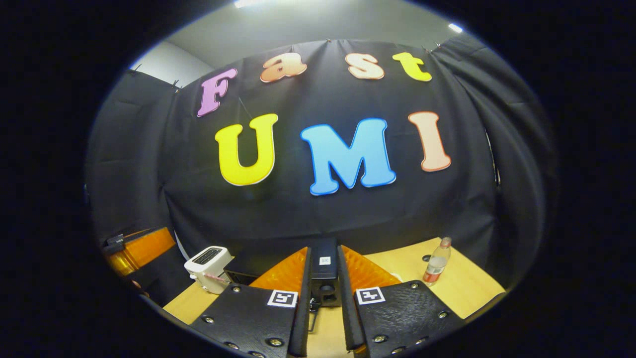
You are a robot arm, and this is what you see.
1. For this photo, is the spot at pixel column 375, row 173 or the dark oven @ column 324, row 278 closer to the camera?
The dark oven @ column 324, row 278
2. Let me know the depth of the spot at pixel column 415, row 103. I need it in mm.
545 mm
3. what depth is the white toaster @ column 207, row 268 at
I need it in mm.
332 mm
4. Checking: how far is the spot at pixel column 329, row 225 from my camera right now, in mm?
620 mm
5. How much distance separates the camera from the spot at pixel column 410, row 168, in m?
0.576 m
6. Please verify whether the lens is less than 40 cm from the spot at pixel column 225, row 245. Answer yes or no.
No
